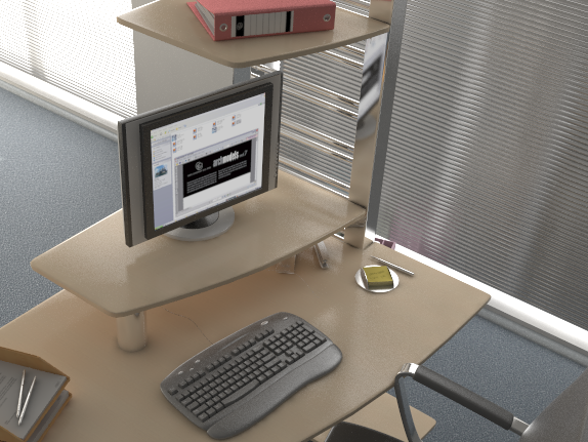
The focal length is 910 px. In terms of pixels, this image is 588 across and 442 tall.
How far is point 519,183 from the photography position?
11.4 ft

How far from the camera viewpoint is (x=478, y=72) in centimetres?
339

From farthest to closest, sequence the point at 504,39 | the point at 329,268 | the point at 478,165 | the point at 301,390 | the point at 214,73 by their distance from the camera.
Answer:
the point at 214,73 > the point at 478,165 > the point at 504,39 > the point at 329,268 > the point at 301,390

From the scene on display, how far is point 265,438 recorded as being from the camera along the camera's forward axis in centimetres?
218

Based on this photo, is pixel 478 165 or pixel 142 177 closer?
pixel 142 177

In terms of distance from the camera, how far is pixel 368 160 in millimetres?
2674

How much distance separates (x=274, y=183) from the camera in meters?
2.72

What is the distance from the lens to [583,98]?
318cm

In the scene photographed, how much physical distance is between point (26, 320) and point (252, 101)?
34.0 inches

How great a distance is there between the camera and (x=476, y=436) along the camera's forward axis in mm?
3203

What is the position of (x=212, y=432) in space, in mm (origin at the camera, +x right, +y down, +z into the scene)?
(-196, 508, 2169)

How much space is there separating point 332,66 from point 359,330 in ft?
5.20

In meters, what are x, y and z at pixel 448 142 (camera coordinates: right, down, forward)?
(0.61, -0.31, 3.61)

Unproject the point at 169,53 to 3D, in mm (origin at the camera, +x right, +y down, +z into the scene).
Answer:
(-580, -777, 4270)

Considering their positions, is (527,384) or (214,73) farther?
(214,73)

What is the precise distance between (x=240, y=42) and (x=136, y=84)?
234 centimetres

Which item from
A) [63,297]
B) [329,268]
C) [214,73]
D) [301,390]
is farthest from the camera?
[214,73]

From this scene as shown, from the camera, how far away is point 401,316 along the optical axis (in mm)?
2591

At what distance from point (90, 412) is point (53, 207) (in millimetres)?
2180

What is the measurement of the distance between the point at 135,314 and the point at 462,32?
172 cm

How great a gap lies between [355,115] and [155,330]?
2.79ft

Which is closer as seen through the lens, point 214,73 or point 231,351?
point 231,351

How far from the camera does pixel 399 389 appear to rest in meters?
2.37
